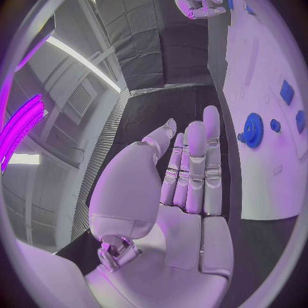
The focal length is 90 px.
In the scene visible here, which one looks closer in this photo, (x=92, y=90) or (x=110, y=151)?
(x=110, y=151)

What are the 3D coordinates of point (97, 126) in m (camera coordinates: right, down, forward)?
(-1.108, -0.434, 1.430)

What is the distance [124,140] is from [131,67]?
877mm

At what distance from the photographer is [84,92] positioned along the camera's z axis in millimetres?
1327

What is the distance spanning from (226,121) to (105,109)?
202.4cm

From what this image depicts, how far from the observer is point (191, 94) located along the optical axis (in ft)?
3.04

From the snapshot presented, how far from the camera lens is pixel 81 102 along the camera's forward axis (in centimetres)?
129.4

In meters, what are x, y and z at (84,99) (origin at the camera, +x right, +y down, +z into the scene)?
(-1.515, -0.952, 1.348)

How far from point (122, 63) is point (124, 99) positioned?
1.973 feet

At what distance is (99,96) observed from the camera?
1.81 m

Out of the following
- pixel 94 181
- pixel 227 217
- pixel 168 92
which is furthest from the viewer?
pixel 168 92

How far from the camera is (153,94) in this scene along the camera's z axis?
1.20 m

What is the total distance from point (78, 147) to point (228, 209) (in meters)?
2.25

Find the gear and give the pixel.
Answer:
[253,130]

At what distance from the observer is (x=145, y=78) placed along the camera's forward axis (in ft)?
3.65

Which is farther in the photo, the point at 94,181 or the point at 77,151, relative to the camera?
the point at 77,151

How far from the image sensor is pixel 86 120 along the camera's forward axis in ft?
4.93

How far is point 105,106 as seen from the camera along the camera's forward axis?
1659mm
